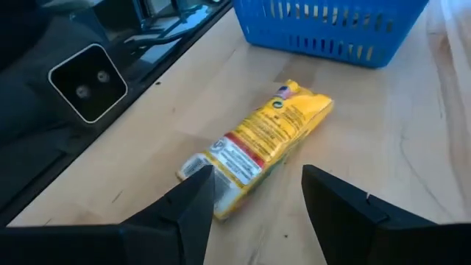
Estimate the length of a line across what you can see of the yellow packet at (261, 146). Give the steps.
Actual span ≈ 3.1 cm
Edges: (239, 124), (278, 162)
Span in the image = √((278 − 239)² + (162 − 124)²) = 54 px
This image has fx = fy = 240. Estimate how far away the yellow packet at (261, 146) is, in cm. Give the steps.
Distance = focal length × actual span ÷ span in the image = 240 × 3.1 ÷ 54 = 13.8 cm
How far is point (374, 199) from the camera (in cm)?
7.1
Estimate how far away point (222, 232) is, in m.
0.12
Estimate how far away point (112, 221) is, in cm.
13.1
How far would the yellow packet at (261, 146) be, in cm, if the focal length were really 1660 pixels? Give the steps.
Distance = focal length × actual span ÷ span in the image = 1660 × 3.1 ÷ 54 = 95.3 cm
